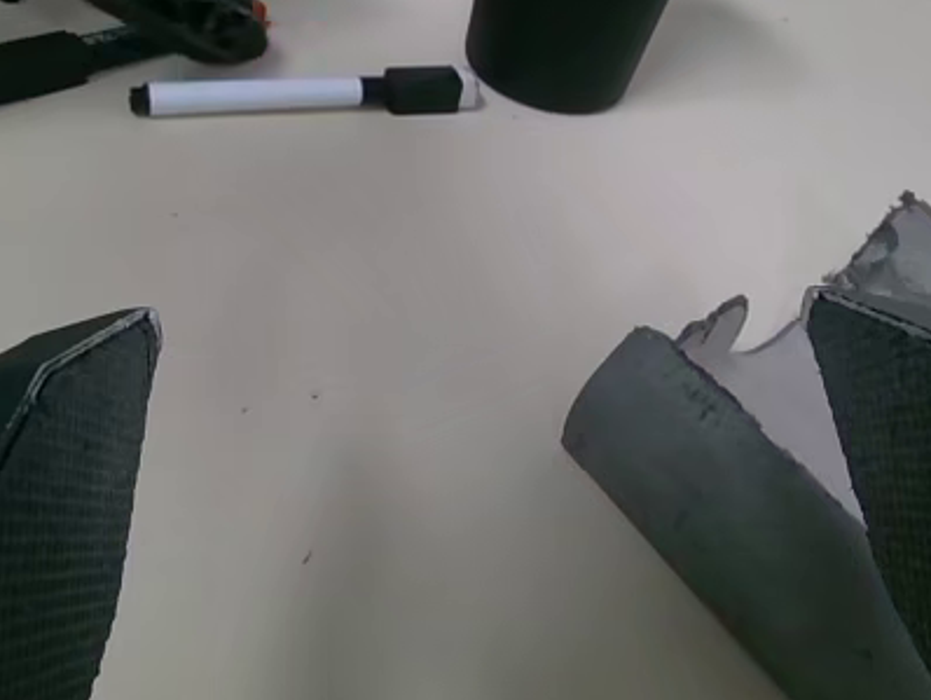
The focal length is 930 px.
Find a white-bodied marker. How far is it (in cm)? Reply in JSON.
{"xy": [436, 90], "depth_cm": 29.5}
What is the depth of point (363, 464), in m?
0.193
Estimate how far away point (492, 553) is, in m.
0.181
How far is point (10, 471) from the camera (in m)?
0.066
